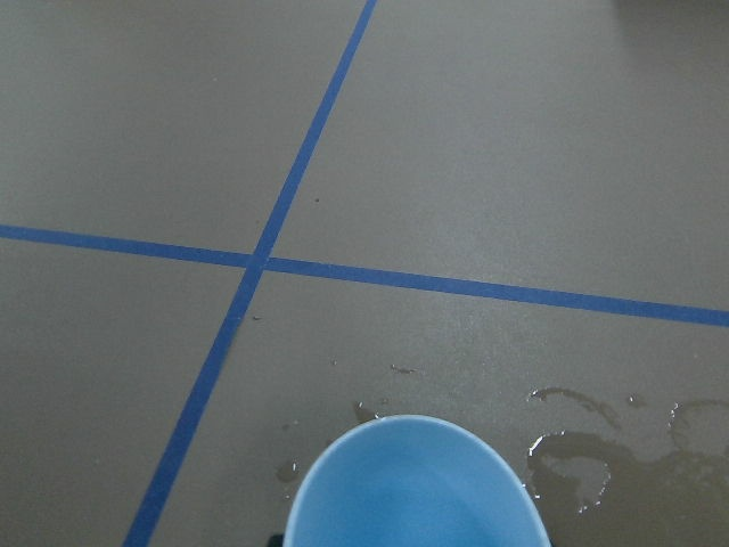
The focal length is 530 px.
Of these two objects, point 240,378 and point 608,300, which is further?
point 608,300

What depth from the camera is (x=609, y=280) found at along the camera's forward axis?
0.285m

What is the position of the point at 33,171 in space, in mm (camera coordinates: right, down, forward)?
(-228, -69, 361)

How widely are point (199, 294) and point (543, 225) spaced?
0.666 ft

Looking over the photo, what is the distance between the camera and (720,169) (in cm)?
34.2

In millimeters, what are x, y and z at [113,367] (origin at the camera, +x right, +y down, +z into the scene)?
(-124, 48, 260)

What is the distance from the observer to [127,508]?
0.217m

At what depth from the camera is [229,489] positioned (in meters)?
0.220

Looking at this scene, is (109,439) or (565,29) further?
(565,29)

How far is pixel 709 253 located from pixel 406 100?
229 mm

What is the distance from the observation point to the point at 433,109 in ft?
1.293

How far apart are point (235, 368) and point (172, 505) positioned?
6.6 centimetres

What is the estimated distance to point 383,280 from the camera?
0.290m

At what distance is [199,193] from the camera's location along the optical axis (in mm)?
342

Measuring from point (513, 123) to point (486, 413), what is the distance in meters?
0.228

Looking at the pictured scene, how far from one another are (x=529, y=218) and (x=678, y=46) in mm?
264

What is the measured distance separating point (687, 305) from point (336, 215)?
199mm

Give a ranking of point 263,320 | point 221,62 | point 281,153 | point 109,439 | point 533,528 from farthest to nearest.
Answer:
point 221,62
point 281,153
point 263,320
point 109,439
point 533,528

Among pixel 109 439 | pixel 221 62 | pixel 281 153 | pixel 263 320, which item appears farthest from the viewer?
pixel 221 62

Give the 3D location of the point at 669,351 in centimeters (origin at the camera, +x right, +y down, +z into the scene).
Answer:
(14.9, 3.9, 25.6)

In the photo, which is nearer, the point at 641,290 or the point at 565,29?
the point at 641,290

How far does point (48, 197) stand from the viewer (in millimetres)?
343

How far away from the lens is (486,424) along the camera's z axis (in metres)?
0.235
